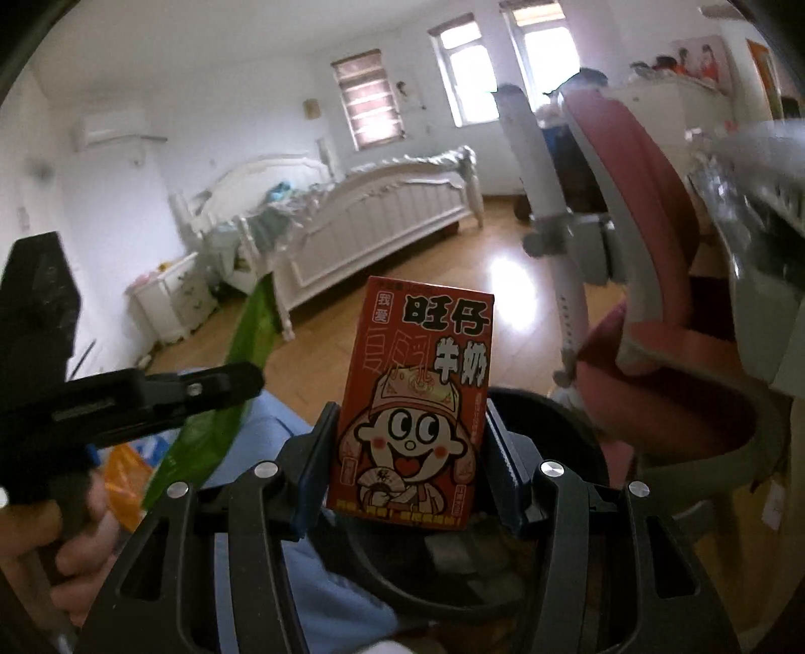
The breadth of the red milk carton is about 1.9 in.
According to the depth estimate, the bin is 11.8 in from the camera.
